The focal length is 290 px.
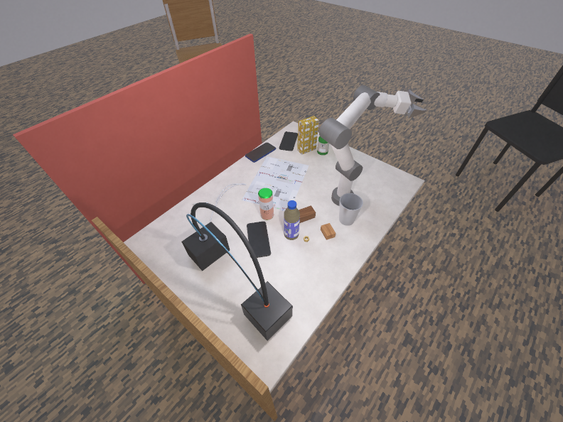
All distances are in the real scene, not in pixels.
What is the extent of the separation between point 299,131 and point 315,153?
14.0 centimetres

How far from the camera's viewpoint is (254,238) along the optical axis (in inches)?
41.61

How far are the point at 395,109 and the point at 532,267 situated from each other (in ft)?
4.69

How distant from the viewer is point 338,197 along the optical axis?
1146mm

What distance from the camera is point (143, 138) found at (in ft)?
3.99

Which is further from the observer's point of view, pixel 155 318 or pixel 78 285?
pixel 78 285

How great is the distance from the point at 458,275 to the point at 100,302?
6.786ft

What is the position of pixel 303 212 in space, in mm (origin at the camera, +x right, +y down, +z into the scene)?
(87, 6, 1101)

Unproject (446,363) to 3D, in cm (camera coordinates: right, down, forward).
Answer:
(80.2, 73.9, 138.4)

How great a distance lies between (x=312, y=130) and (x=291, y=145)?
151 mm

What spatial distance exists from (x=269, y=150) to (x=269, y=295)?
0.77 m

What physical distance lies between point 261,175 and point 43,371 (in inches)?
56.17

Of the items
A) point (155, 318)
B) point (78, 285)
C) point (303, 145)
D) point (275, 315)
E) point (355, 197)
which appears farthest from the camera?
point (78, 285)

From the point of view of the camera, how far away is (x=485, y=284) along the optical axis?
1640mm

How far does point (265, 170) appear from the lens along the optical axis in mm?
1306

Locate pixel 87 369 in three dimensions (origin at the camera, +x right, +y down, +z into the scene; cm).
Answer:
(-94.8, 77.0, 139.1)

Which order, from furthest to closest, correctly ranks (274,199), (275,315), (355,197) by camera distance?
(274,199) > (355,197) > (275,315)

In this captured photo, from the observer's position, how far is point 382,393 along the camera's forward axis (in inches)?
51.51

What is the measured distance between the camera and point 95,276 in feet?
5.60

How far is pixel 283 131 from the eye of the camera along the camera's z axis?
149.4 cm

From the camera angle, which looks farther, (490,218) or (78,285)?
(490,218)

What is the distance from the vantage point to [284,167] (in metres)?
1.32

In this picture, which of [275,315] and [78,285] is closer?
[275,315]
